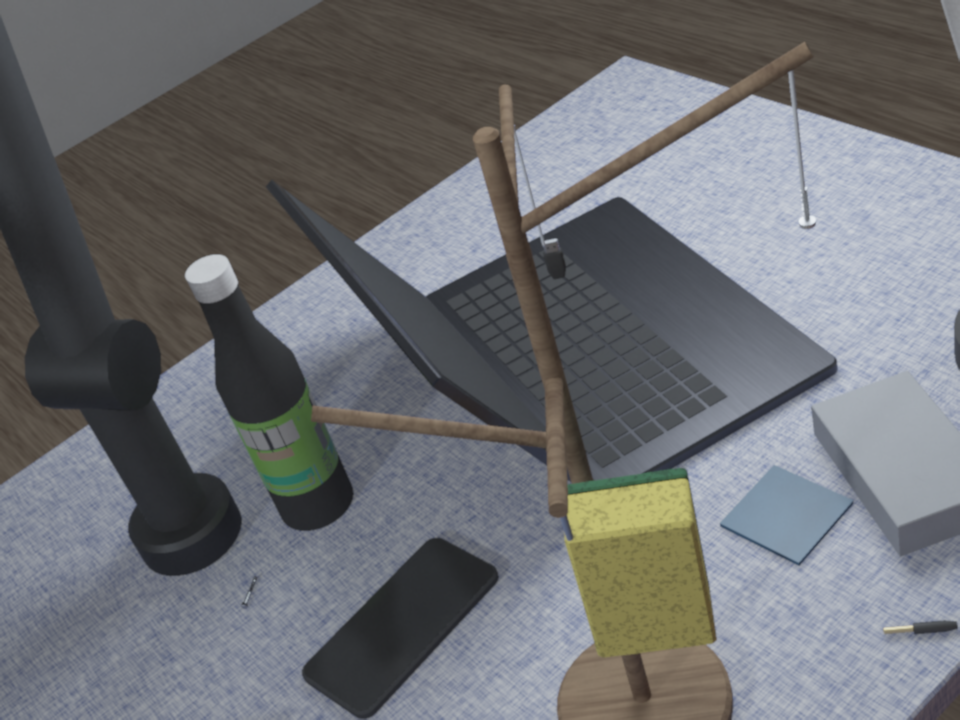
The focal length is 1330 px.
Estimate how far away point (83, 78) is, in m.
3.343
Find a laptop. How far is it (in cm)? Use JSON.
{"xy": [616, 330], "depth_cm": 107.4}
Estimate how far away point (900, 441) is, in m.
0.889
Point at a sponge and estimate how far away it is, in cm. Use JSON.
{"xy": [640, 563], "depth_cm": 59.4}
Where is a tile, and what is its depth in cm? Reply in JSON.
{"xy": [786, 514], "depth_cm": 90.1}
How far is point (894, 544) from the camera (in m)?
0.858
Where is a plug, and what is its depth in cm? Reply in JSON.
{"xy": [924, 627], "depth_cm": 80.6}
